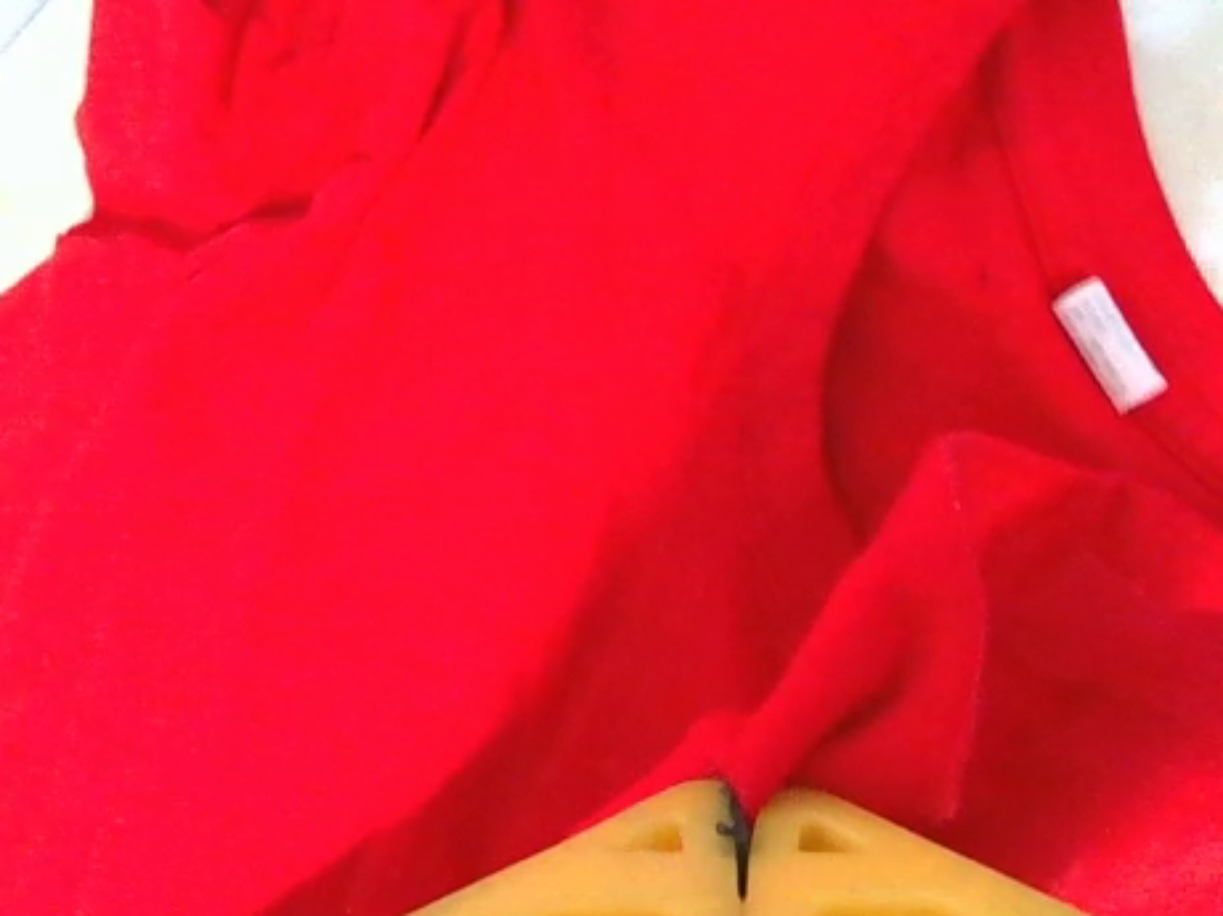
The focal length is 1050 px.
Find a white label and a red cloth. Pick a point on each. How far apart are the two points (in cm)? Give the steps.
White label: pixel (1086, 309), depth ≈ 20.7 cm
Red cloth: pixel (542, 407), depth ≈ 25.1 cm
Gap in the image plane ≈ 11.8 cm
Depth gap = 25.1 − 20.7 = 4.4 cm
Total distance = √(gap in the image plane² + depth gap²) = √(11.8² + 4.4²) = 12.6 cm
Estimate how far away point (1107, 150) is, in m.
0.214
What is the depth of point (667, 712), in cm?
23.3
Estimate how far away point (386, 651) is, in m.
0.260
